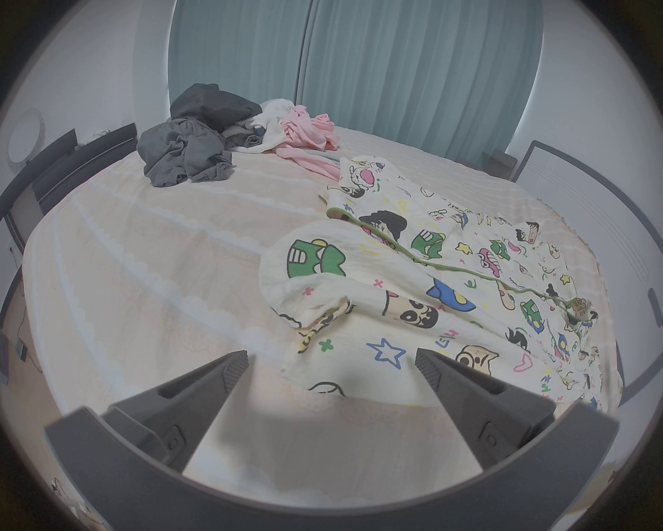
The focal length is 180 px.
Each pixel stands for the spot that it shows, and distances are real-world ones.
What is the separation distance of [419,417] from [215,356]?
12.9 centimetres

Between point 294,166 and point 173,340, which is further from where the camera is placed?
point 294,166

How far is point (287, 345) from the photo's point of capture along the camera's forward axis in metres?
0.105

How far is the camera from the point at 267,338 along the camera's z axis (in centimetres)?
10.7

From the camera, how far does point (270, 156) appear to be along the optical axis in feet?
1.157

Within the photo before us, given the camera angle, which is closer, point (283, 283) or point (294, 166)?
point (283, 283)

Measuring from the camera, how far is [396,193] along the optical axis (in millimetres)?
245

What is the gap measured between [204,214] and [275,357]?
186 mm

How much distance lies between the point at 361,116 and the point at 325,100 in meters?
0.305

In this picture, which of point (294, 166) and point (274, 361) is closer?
point (274, 361)

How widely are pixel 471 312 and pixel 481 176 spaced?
0.968m

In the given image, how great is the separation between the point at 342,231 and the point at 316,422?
0.139 m

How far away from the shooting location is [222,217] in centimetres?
18.4

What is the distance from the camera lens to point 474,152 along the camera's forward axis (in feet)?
3.646

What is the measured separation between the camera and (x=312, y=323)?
113mm

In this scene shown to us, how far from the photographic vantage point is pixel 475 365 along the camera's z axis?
10.4 centimetres

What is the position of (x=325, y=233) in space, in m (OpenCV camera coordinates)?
(-0.005, -0.027, 0.152)

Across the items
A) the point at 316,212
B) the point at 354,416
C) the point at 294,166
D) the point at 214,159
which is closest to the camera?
the point at 354,416

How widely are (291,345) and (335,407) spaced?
0.045 meters

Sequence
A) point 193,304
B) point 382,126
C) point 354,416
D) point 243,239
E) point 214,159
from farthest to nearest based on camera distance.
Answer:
1. point 382,126
2. point 214,159
3. point 243,239
4. point 193,304
5. point 354,416

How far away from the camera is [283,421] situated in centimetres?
7.5

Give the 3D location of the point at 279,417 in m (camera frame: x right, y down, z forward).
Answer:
(-0.028, 0.082, 0.077)

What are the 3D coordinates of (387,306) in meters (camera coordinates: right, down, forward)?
(0.036, 0.026, 0.109)
